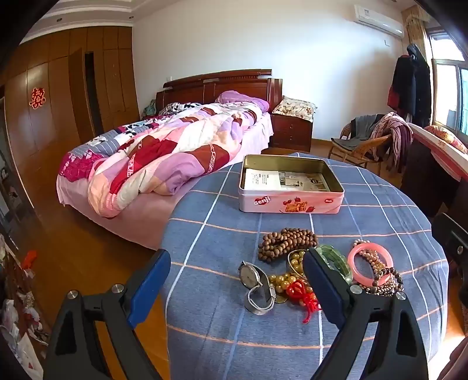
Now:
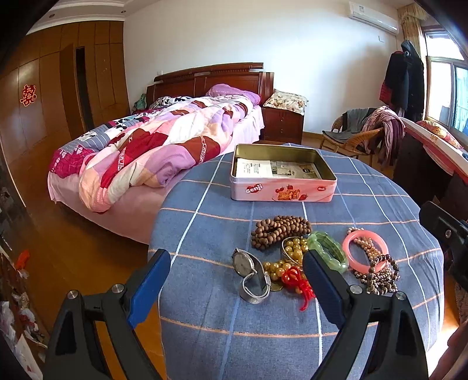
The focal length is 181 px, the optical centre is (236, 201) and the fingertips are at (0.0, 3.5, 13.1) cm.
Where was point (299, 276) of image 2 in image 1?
[303, 289]
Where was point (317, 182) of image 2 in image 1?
[324, 195]
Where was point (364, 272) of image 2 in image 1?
[368, 285]
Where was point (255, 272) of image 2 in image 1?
[260, 285]
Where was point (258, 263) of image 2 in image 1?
[264, 276]
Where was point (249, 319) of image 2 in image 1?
[253, 330]
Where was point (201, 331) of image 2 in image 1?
[206, 340]
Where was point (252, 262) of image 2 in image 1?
[258, 275]
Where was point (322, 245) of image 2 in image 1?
[328, 258]
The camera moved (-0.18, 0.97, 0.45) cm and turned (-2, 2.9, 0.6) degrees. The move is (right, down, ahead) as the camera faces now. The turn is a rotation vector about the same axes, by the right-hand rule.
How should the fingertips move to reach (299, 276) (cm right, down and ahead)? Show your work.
Same point in image 1: (303, 289)
Lens distortion: too large to triangulate
Estimated depth ≈ 17.6 cm
Right of the camera ≈ 6.9 cm
Down from the camera ≈ 8.2 cm
From the fingertips = (right, down, depth) - fingertips = (6.9, 8.2, 17.6) - (0.0, 3.5, 13.1) = (6.9, 4.7, 4.5) cm
If I closed now, would that point be between the fingertips? no
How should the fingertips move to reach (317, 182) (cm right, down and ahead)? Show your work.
Same point in image 1: (324, 195)
Lens distortion: small
With the camera's turn undone = (324, 195) rotated by (2, -2.9, -0.6) degrees = (313, 188)
Disparity in y = 188 - 182 = 6 px, too small to triangulate
Estimated depth ≈ 28.9 cm
Right of the camera ≈ 14.1 cm
Down from the camera ≈ -3.3 cm
From the fingertips = (right, down, depth) - fingertips = (14.1, -3.3, 28.9) - (0.0, 3.5, 13.1) = (14.1, -6.8, 15.8) cm
If I closed now, would that point be between the fingertips? no
